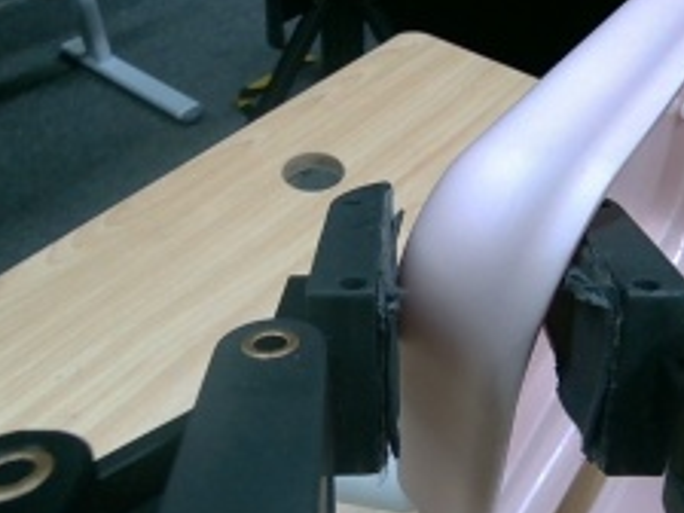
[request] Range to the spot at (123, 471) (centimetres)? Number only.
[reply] 6.9
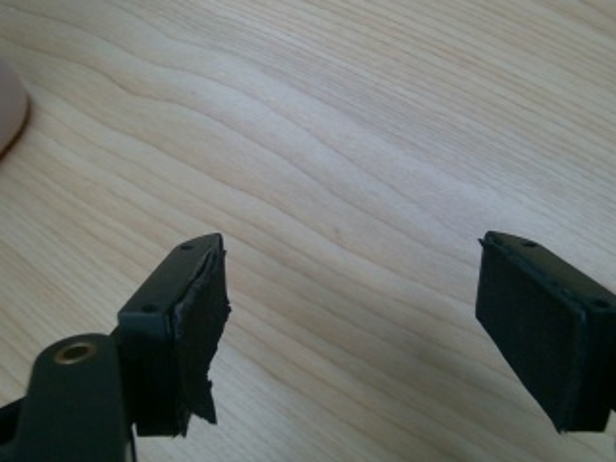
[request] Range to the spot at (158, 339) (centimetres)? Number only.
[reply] 6.5
